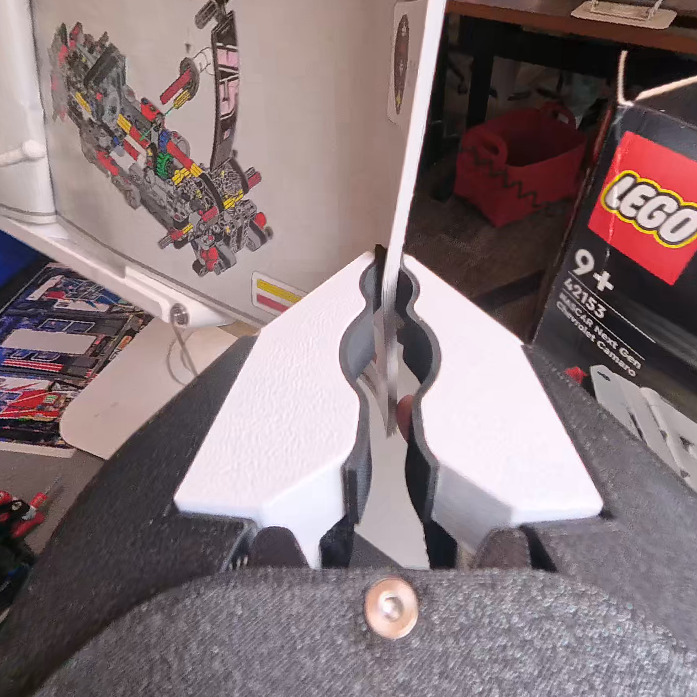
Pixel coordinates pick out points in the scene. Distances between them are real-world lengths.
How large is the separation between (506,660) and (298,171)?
14.7 centimetres

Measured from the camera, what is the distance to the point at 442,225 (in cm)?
163.9

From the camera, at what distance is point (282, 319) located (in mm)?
103

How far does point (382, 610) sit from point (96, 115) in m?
0.235

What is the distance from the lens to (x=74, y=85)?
206 millimetres

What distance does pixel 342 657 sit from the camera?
5.0 centimetres

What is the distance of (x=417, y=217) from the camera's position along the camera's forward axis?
5.512ft

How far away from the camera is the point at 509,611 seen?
0.169 feet

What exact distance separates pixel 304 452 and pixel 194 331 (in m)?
0.373

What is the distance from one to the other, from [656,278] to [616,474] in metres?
0.113

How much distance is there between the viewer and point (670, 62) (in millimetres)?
946

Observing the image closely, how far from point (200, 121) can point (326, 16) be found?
0.225 ft

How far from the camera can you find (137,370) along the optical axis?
0.410m

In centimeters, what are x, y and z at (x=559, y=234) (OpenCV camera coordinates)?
(80.3, -43.8, 154.4)

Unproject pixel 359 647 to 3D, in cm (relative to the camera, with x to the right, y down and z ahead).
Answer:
(0.2, 3.0, 5.1)

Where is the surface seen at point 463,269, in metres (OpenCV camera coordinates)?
(0.412, -0.289, 1.487)

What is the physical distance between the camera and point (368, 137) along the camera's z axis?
0.434 feet
